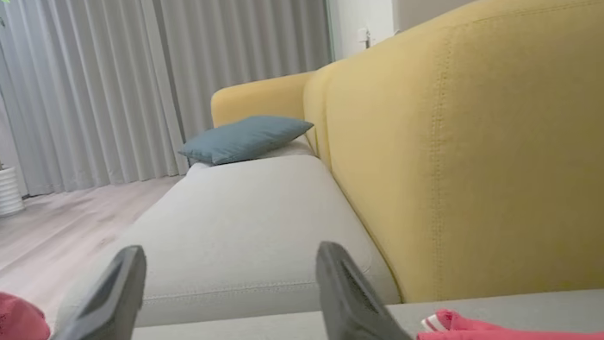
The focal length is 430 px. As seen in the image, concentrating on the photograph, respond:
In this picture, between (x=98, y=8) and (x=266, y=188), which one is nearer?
(x=266, y=188)

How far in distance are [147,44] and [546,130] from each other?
3.657 metres

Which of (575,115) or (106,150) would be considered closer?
(575,115)

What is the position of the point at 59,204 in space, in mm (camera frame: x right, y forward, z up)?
(-1978, 3194, -267)

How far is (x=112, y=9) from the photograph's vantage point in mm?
3572

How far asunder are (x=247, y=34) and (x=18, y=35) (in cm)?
202.9

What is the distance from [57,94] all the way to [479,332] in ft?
13.641

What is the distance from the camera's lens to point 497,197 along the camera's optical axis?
543 mm

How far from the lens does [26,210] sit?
3160mm

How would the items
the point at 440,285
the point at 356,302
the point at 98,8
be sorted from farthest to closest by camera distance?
the point at 98,8
the point at 440,285
the point at 356,302

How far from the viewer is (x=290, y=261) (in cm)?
65.9

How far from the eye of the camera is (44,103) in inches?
143.76

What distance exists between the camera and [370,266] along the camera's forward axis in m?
0.657

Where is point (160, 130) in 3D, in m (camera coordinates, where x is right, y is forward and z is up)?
(-1.278, 3.775, 0.364)

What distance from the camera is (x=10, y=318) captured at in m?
0.219

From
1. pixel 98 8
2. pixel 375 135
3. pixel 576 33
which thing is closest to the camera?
pixel 576 33

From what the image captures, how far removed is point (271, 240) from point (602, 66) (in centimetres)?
48.3

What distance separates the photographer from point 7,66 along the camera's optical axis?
3.555 meters

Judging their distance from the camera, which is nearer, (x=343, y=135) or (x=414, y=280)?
(x=414, y=280)

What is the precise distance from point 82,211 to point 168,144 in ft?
3.818

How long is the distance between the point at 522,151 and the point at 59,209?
10.879 ft

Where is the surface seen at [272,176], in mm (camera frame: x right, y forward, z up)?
(-89, 1287, -20)

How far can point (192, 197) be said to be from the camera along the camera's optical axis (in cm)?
113.3
